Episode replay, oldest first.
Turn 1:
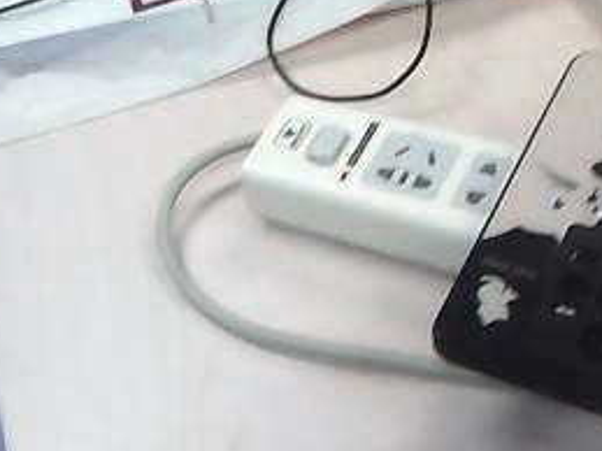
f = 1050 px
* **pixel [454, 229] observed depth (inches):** 17.1
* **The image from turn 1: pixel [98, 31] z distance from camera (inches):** 23.0
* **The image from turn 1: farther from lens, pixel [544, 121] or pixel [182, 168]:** pixel [182, 168]
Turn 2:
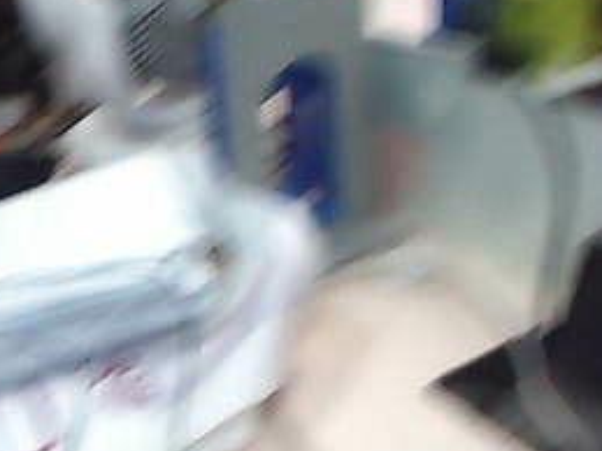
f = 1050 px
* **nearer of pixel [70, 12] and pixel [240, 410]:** pixel [240, 410]
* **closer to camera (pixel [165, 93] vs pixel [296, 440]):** pixel [296, 440]
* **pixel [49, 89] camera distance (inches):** 52.6
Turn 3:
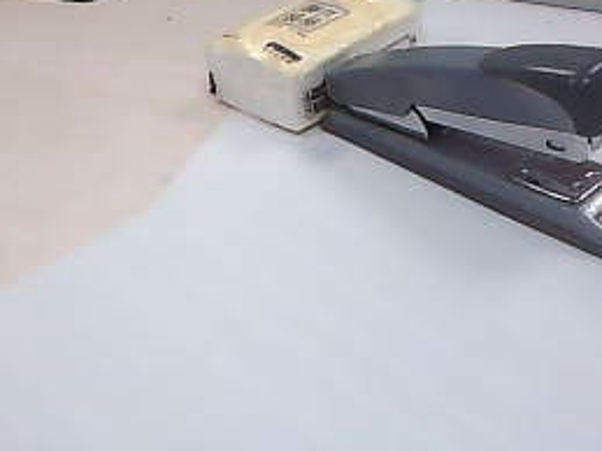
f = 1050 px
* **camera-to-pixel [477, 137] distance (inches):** 15.1
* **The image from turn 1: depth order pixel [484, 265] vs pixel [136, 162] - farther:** pixel [136, 162]
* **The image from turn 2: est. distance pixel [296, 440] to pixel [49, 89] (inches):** 30.1
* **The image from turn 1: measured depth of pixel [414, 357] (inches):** 17.0
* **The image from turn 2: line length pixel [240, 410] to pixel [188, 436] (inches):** 1.5
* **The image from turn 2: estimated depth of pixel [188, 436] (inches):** 26.6
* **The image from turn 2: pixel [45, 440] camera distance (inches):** 27.4
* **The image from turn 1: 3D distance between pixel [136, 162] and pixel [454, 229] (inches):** 7.3
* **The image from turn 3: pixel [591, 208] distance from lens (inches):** 13.7
